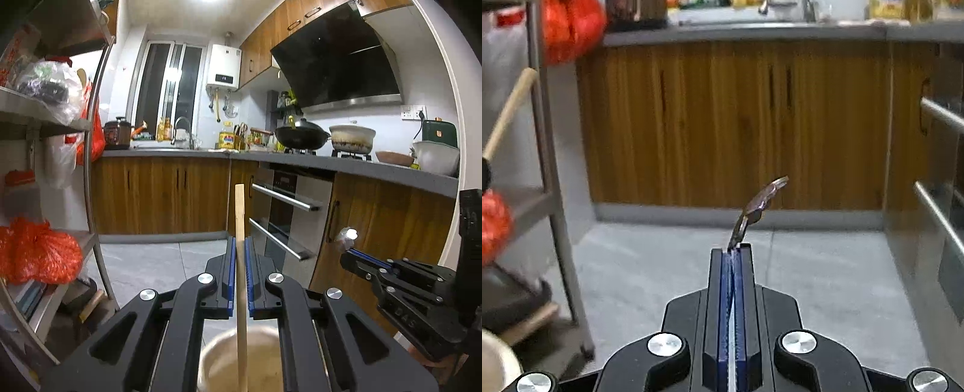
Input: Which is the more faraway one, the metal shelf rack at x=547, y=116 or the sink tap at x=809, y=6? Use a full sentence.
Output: Comparing the metal shelf rack at x=547, y=116 with the sink tap at x=809, y=6, the object at greater depth is the sink tap.
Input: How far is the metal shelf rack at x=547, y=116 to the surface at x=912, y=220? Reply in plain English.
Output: Straight-line distance, the metal shelf rack at x=547, y=116 to the surface at x=912, y=220: 39.4 inches.
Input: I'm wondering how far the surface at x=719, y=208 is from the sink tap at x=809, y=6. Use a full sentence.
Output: In the real scene, the sink tap at x=809, y=6 and the surface at x=719, y=208 are separated by 38.5 inches, point to point.
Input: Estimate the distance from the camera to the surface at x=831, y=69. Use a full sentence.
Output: The range from the camera to the surface at x=831, y=69 is 54.8 inches.
